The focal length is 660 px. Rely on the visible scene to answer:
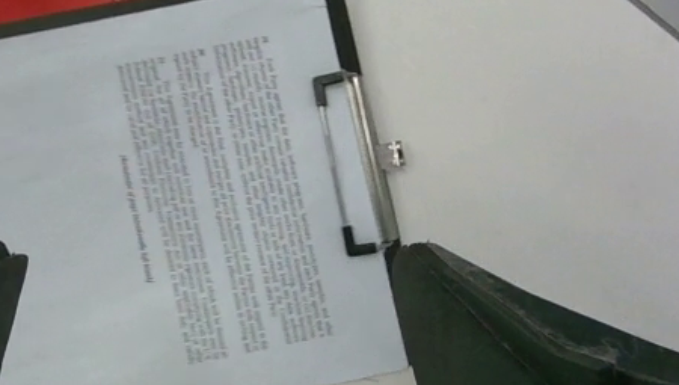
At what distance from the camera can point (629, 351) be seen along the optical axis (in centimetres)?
9.2

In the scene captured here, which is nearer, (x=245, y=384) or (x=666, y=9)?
(x=245, y=384)

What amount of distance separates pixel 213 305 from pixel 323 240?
68 millimetres

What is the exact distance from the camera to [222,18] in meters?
0.34

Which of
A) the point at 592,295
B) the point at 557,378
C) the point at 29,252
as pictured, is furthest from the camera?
the point at 592,295

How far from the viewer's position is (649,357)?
9.0 cm

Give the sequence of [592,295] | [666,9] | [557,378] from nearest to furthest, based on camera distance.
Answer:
[557,378]
[592,295]
[666,9]

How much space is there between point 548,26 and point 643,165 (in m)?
0.09

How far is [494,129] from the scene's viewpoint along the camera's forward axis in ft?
1.23

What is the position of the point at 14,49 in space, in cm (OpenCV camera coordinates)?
(-16.8, -7.5, 31.4)

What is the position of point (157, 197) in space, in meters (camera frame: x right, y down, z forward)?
(-0.097, 0.003, 0.339)

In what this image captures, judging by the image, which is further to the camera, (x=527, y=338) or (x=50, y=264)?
(x=50, y=264)

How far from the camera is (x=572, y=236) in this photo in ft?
1.21

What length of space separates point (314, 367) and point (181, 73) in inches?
6.64

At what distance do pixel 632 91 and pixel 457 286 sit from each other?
30.7 centimetres

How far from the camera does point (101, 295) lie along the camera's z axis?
0.34 meters

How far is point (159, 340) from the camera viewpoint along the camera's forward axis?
339mm

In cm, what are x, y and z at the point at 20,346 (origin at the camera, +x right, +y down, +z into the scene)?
(-17.1, 8.4, 33.1)

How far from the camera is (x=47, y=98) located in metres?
0.32

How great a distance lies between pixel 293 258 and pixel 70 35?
167 mm

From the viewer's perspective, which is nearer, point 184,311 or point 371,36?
point 184,311

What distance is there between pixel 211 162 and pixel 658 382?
29.0 cm

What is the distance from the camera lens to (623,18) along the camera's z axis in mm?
392
